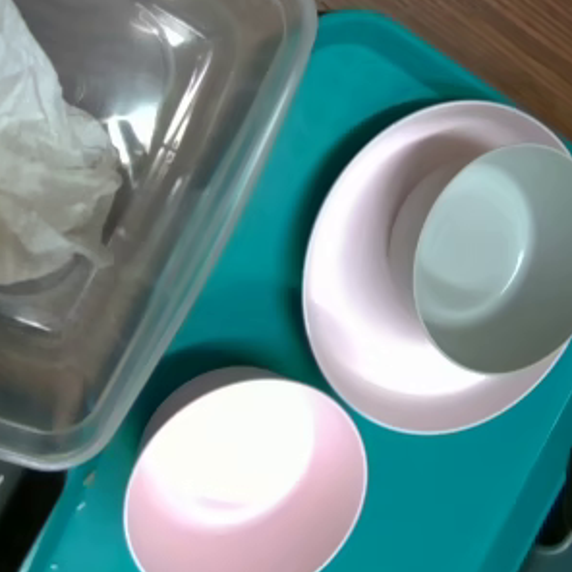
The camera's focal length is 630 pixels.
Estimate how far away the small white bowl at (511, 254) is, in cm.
33.9
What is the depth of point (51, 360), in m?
0.299
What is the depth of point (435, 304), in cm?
36.1
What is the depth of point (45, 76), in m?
0.254
